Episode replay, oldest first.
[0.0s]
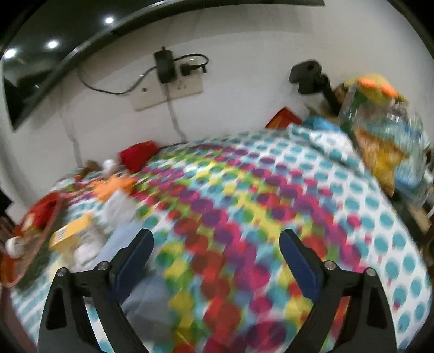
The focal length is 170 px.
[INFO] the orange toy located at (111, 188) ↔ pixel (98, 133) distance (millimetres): 258
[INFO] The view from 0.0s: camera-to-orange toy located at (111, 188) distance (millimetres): 245
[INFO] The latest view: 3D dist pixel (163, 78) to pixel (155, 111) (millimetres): 107
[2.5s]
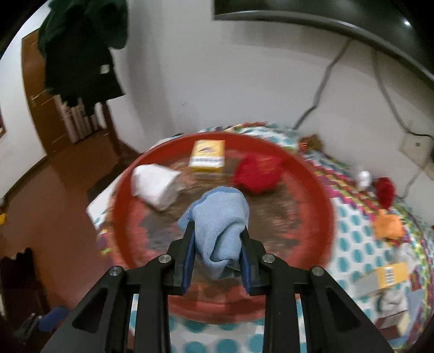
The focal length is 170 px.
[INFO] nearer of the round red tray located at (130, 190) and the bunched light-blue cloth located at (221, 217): bunched light-blue cloth
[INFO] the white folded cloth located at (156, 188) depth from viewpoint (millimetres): 220
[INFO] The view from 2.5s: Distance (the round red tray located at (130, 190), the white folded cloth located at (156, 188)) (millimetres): 65
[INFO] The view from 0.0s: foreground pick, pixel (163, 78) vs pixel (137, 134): pixel (163, 78)
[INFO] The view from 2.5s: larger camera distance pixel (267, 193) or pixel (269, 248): pixel (267, 193)
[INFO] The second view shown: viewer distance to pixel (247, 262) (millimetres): 74
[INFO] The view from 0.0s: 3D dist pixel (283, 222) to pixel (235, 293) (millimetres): 94
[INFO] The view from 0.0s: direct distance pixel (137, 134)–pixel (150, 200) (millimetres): 231
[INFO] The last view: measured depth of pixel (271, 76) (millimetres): 363
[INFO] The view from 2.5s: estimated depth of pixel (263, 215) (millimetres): 241
